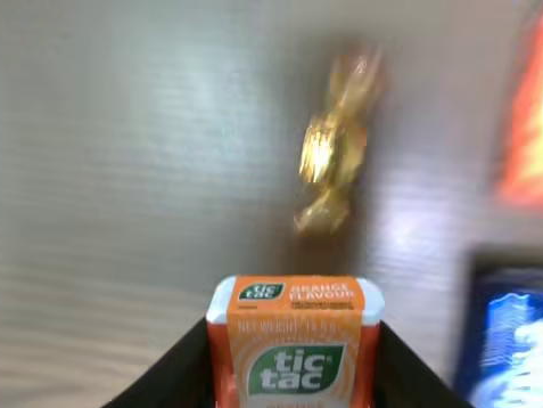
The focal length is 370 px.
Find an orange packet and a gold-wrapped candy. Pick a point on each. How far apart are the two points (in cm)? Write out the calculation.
Orange packet: pixel (291, 324), depth: about 7.3 cm
Gold-wrapped candy: pixel (335, 140), depth: about 11.8 cm
Difference in the image plane: about 4.6 cm
Depth difference = 11.8 - 7.3 = 4.5 cm
Distance = sqrt(difference in the image plane^2 + depth difference^2) = sqrt(4.6^2 + 4.5^2) = 6.4 cm
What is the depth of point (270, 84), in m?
0.115
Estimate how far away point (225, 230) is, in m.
0.127
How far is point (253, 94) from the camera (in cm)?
11.5
